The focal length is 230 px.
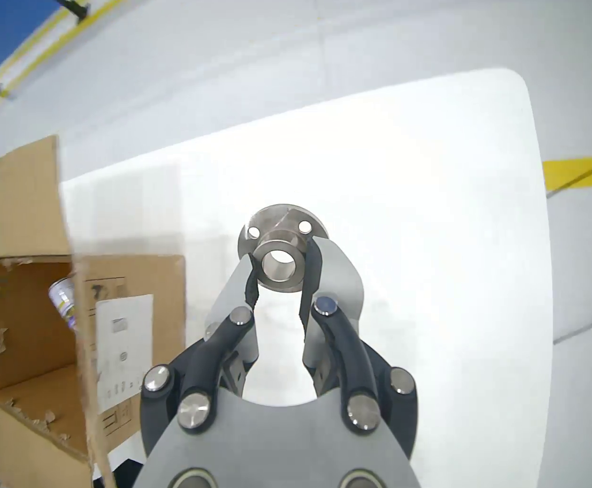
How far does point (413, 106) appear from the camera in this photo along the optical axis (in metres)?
0.271

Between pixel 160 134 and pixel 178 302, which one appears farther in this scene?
pixel 160 134

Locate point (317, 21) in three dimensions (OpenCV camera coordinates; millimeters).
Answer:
(93, -969, 943)

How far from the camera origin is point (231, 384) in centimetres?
7.5

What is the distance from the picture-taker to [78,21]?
1372 mm

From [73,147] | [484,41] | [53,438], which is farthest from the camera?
[73,147]

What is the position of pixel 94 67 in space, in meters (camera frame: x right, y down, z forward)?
(-1.314, -1.160, 1.324)

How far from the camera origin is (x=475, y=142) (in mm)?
254

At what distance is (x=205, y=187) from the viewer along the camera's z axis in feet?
1.162

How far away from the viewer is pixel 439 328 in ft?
0.863

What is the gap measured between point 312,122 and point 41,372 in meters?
0.632

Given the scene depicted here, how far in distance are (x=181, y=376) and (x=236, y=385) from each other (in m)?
0.020

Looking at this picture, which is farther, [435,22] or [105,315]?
[435,22]

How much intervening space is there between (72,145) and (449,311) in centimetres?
208.7

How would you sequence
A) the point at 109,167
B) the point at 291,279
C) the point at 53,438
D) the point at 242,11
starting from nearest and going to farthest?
the point at 291,279, the point at 53,438, the point at 109,167, the point at 242,11

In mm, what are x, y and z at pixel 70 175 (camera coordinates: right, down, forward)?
(-1441, -438, 1339)

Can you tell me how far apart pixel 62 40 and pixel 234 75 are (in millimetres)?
1673

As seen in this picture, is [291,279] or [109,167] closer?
[291,279]

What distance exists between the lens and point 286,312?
318mm

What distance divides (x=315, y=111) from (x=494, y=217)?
252mm

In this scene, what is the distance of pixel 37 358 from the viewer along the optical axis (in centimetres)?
36.3

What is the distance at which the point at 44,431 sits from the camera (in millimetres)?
236

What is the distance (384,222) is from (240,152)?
22.8cm
